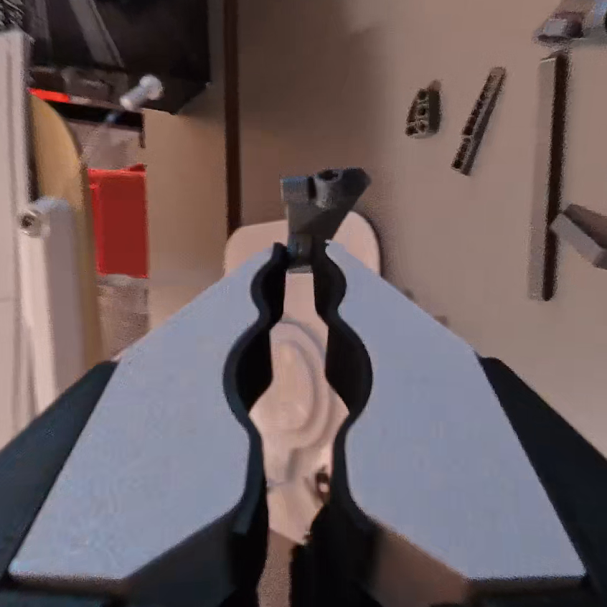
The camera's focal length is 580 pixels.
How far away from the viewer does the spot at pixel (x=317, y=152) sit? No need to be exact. The camera is 15 in from the spot at pixel (x=317, y=152).
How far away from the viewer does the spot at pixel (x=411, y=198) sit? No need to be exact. The camera is 12 in from the spot at pixel (x=411, y=198).
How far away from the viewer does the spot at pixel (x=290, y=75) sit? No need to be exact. The camera is 15 in from the spot at pixel (x=290, y=75).
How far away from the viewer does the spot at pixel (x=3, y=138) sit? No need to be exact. The camera is 11 in from the spot at pixel (x=3, y=138).
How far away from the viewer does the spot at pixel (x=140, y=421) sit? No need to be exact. The camera is 3 in from the spot at pixel (x=140, y=421).
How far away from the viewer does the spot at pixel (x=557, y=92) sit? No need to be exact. The camera is 10 in from the spot at pixel (x=557, y=92).
